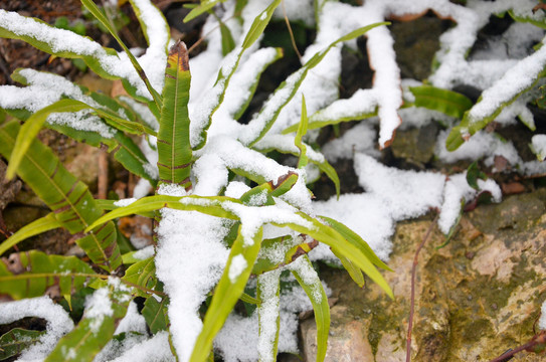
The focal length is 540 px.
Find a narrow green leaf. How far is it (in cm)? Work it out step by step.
Location: (171, 203)
Endpoints: (86, 229), (239, 201)
Size in the image = sqrt((239 - 86)^2 + (229 - 201)^2) = 156 px
Physical size ≈ 16.0 cm
Distance = focal length * physical size / size in the image = 540 * 16.0 / 156 = 55.4 cm
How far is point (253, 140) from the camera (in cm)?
71.2
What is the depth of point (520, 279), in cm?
67.4
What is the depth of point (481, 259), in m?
0.710
